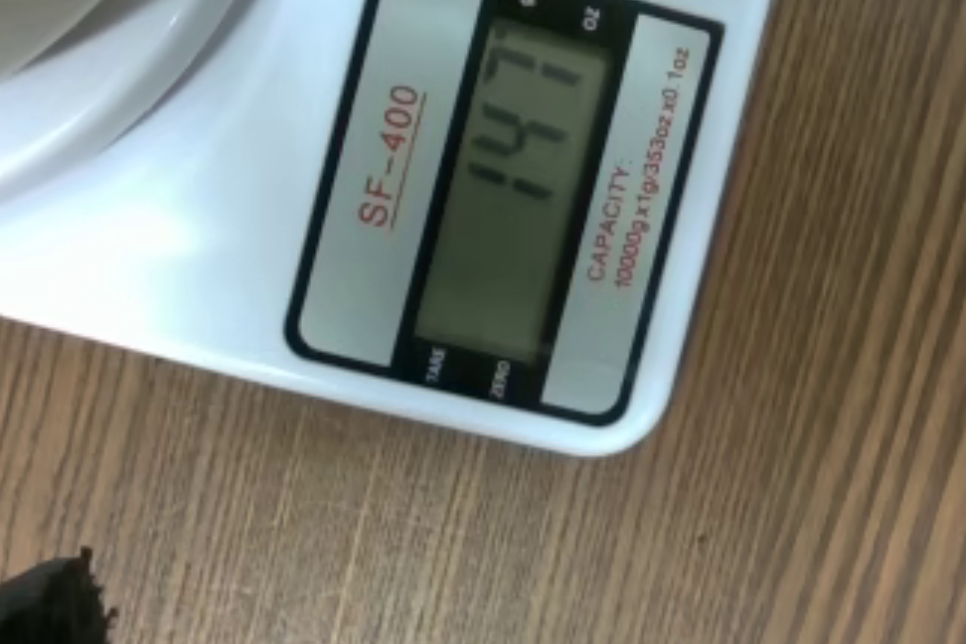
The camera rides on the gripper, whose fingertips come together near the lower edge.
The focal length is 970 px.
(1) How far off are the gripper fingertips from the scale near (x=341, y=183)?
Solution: 8.2 cm.
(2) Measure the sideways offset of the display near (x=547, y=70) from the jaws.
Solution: Left by 0.4 cm.
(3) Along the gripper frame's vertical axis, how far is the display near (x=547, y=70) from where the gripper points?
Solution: Up by 3.4 cm.
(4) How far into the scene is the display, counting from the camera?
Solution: 15.3 cm.
